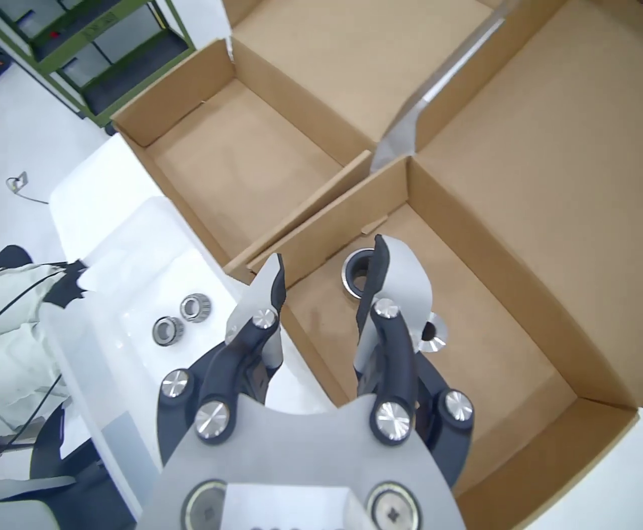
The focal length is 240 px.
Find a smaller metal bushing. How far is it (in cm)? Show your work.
Pixel: (195, 308)
Endpoints: (180, 308), (211, 308)
Span in the image = 211 − 180 = 31 px
Physical span ≈ 3.9 cm
Distance from the camera = focal length × physical span / span in the image = 240 × 3.9 / 31 = 30.2 cm
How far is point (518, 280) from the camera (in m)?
0.211
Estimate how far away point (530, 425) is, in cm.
22.1
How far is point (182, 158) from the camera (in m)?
0.369
